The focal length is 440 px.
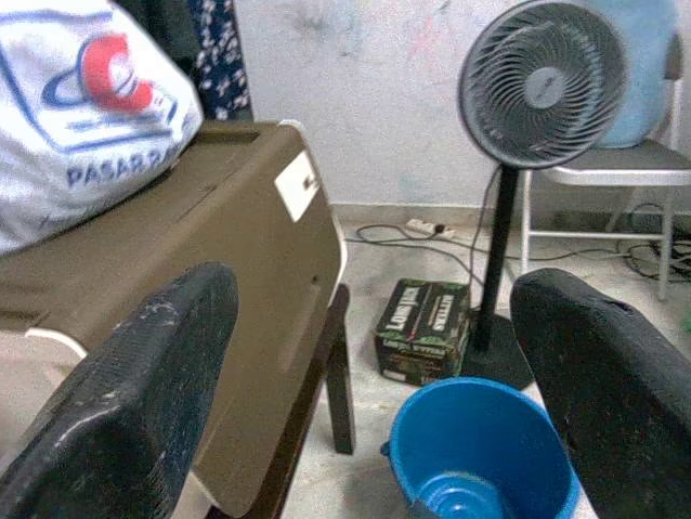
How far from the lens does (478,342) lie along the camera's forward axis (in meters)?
1.073

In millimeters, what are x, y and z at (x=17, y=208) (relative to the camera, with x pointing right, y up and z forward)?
(-222, 35, 300)

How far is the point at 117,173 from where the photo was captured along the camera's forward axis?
1.169 ft

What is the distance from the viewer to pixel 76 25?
316 millimetres

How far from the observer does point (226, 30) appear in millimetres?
1197

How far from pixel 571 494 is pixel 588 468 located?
2.207 feet

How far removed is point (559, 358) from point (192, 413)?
2.68 inches

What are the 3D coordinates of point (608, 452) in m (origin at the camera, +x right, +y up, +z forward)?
(0.042, -0.031, 0.070)

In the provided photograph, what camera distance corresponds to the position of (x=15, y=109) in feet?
0.961

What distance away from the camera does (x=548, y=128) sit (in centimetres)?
69.1

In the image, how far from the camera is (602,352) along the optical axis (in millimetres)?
70

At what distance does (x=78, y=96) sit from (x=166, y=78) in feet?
0.409

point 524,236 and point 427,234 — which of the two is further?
point 427,234

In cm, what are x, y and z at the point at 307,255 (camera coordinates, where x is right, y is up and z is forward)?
(-4.0, 0.4, 46.5)

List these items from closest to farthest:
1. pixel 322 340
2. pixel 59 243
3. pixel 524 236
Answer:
pixel 59 243
pixel 322 340
pixel 524 236

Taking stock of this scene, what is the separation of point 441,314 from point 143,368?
0.995m

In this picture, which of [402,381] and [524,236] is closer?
[402,381]

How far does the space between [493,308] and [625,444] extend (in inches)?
39.80

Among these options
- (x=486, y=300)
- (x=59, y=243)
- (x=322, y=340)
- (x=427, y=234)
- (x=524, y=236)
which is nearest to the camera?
(x=59, y=243)

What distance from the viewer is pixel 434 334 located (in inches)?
38.23

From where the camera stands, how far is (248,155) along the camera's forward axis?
0.414 m

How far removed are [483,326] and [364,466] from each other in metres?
0.419

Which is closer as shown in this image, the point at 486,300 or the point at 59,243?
the point at 59,243
